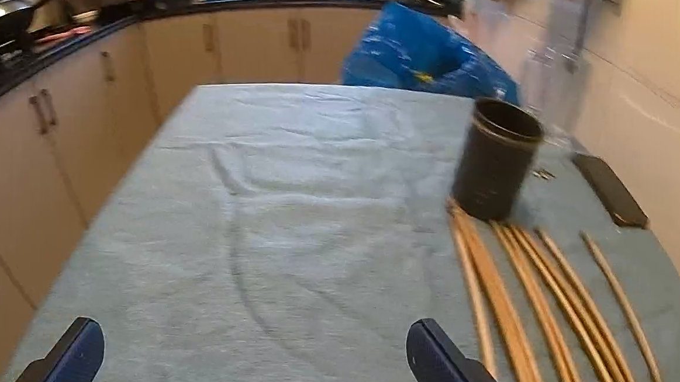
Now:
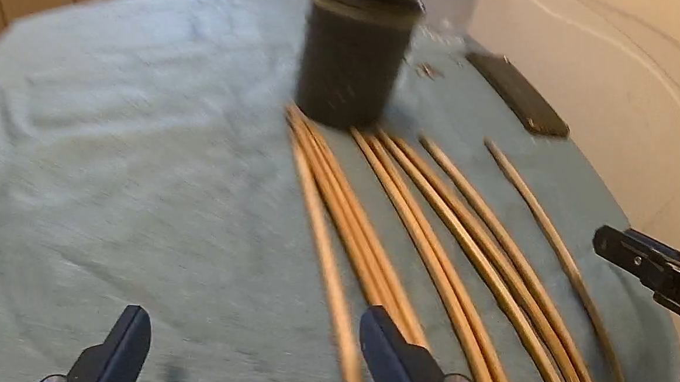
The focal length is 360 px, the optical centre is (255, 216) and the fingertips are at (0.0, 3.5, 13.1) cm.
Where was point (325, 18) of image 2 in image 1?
[483, 141]
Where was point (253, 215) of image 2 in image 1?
[429, 274]
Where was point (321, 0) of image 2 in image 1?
[479, 124]
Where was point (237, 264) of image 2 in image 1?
[422, 304]
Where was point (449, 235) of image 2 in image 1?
[552, 298]
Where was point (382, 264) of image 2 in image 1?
[510, 313]
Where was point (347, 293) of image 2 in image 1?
[490, 331]
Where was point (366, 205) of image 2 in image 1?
[501, 274]
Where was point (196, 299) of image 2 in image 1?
[398, 323]
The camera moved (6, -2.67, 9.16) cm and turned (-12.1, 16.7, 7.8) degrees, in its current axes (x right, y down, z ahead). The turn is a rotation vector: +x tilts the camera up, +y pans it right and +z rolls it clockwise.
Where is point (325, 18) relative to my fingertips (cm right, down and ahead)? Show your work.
Match in image 1: (483, 141)
Lens distortion: large, but it mostly cancels out here
Corrected for the turn = (483, 141) rotated by (12.1, -16.7, -7.8) degrees = (350, 49)
Parallax in y = 49 - 18 = 31 px
Pixels from centre = 49 - 216 = -167 px
Depth = (focal length * move down - pixels from centre * move ahead) / parallax = (360 * (-2.67) - (-167) * 9.16) / 31 = (-961.2 - (-1529.72)) / 31 = 568.52 / 31 = 18.3 cm
Right of the camera ≈ 4.1 cm
Down from the camera ≈ -11.5 cm
Offset = (right, down, depth) - fingertips = (4.1, -11.5, 18.3) - (0.0, 3.5, 13.1) = (4.1, -15.0, 5.2) cm
Between the fingers? no
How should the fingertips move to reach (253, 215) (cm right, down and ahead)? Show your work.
Match in image 1: (429, 274)
Lens distortion: too large to triangulate
Estimated depth ≈ 19.6 cm
Right of the camera = (x - centre x) * depth / focal length = (253 - 255) * 19.6 / 360 = -0.1 cm
Down from the camera = (y - centre y) * depth / focal length = (215 - 216) * 19.6 / 360 = -0.1 cm
Offset = (right, down, depth) - fingertips = (-0.1, -0.1, 19.6) - (0.0, 3.5, 13.1) = (-0.1, -3.6, 6.5) cm
Between the fingers? no
